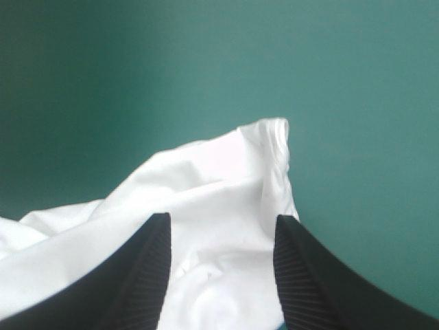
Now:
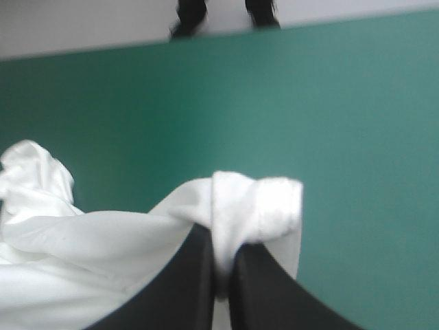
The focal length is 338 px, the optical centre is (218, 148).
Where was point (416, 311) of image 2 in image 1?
[432, 301]
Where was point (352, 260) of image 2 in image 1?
[335, 228]
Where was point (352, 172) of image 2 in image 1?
[340, 77]
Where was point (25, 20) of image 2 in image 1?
out of view
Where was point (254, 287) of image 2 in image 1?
on the gripper
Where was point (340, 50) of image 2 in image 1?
out of view
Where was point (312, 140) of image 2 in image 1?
[271, 19]
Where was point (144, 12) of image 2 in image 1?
out of view
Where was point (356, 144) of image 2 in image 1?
[349, 23]
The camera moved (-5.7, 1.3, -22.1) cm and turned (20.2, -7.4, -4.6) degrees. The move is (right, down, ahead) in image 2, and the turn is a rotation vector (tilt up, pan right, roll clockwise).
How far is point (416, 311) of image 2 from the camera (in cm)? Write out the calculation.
In image 1: (432, 301)
Lens distortion: small
Corrected for the turn = (432, 301) rotated by (-20.2, 7.4, 4.6) degrees = (558, 545)
Disparity in y = 545 − 311 = 234 px
Pixels from centre = 545 − 148 = 397 px
Depth = (focal length × move down − pixels from centre × move ahead) ÷ disparity = (338 × 1.3 − 397 × (-22.1)) ÷ 234 = (439.4 − (-8773.7)) ÷ 234 = 9213.1 ÷ 234 = 39.4 cm
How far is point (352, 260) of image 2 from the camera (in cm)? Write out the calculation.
In image 1: (335, 228)
Lens distortion: small
Corrected for the turn = (335, 228) rotated by (-20.2, 7.4, 4.6) degrees = (399, 397)
Disparity in y = 397 − 260 = 137 px
Pixels from centre = 397 − 148 = 249 px
Depth = (focal length × move down − pixels from centre × move ahead) ÷ disparity = (338 × 1.3 − 249 × (-22.1)) ÷ 137 = (439.4 − (-5502.9)) ÷ 137 = 5942.3 ÷ 137 = 43.4 cm
